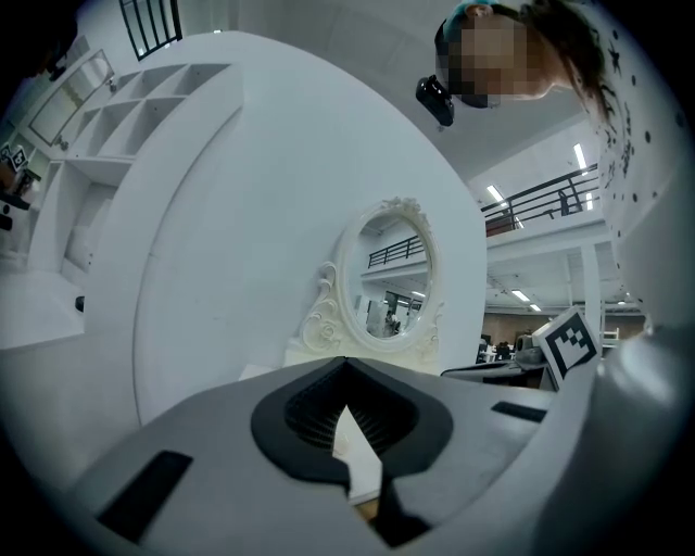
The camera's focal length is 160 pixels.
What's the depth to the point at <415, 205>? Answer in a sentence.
In camera coordinates, the point at <415, 205> has a depth of 71 cm.
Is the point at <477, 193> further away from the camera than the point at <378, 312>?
Yes.
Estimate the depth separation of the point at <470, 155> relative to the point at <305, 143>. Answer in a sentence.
The extra depth of the point at <470, 155> over the point at <305, 143> is 253 cm.
